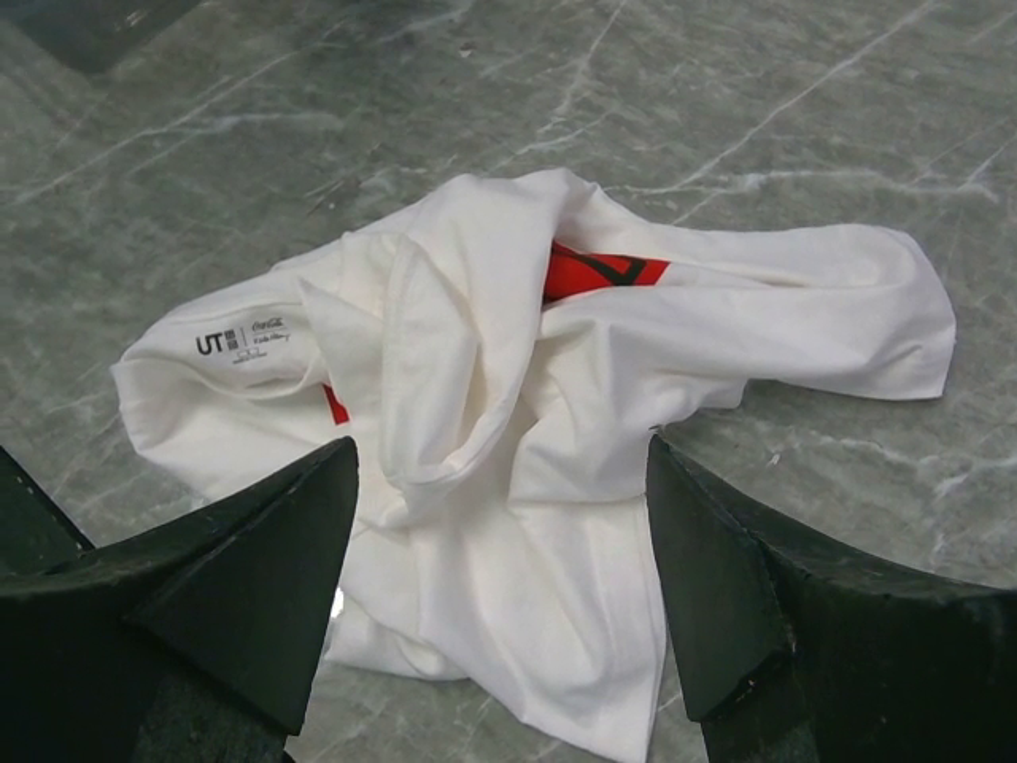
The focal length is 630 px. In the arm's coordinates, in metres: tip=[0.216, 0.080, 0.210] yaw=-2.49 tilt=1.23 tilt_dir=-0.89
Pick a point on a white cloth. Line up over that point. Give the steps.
White cloth: pixel (499, 568)
Where the gripper would land: (552, 538)
Offset right in the image ≈ -0.027 m
Offset up in the image ≈ -0.014 m
Image right, in the arm's axes = (cos(yaw), sin(yaw)) = (cos(-2.49), sin(-2.49)) = (-0.795, -0.606)
Image up, in the arm's axes = (-sin(yaw), cos(yaw)) = (0.606, -0.795)
Move = offset right * image right + offset up * image up = -0.027 * (-0.795, -0.606) + (-0.014) * (0.606, -0.795) = (0.013, 0.027) m
Target = tip + move = (0.216, 0.080) + (0.013, 0.027) = (0.229, 0.107) m
Distance to move = sqrt(0.013^2 + 0.027^2) = 0.030 m
Lined up before moving (within 0.02 m)? 0.030 >= 0.02, so no
